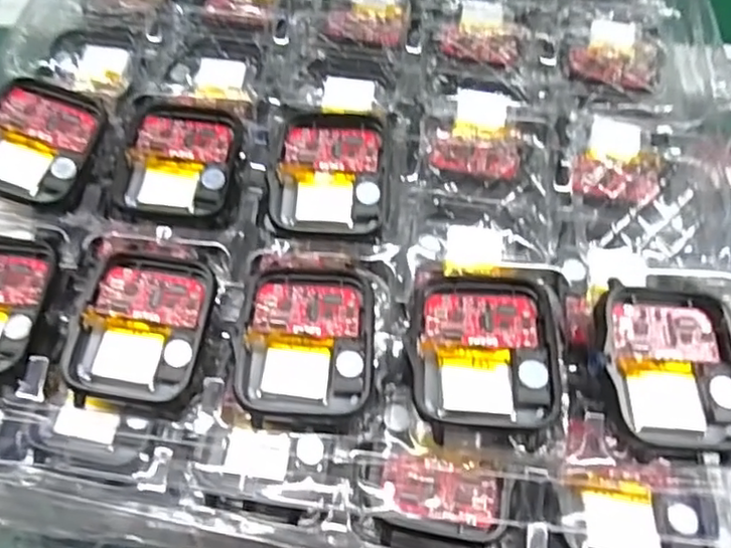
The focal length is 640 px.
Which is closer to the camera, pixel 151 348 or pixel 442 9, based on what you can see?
pixel 151 348

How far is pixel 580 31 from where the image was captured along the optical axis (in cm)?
25.6

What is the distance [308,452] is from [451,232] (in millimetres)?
82

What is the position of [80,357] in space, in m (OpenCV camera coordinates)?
(-0.081, 0.024, 0.177)

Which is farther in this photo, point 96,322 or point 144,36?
point 144,36

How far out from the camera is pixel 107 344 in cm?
18.0

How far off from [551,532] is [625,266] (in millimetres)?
86

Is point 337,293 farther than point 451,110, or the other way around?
point 451,110

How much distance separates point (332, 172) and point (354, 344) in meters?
0.06

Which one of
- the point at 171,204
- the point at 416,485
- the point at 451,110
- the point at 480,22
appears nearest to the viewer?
the point at 416,485

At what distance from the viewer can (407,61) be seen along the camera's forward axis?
0.769ft

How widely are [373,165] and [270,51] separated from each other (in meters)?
0.07

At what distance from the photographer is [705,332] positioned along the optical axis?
0.614 feet

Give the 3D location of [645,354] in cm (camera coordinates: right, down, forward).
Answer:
(7.5, 2.1, 18.2)

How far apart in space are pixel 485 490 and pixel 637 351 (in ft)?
0.18

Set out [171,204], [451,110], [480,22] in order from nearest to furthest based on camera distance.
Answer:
[171,204]
[451,110]
[480,22]

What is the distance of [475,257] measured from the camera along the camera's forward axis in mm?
208

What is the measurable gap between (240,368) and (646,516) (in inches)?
4.42

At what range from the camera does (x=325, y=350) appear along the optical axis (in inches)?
7.16

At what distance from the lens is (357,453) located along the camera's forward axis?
17.0 centimetres

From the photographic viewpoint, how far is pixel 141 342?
18.1cm

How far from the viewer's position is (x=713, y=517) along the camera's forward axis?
0.17 meters

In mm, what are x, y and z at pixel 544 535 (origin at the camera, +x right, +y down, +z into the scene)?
(44, 65, 171)
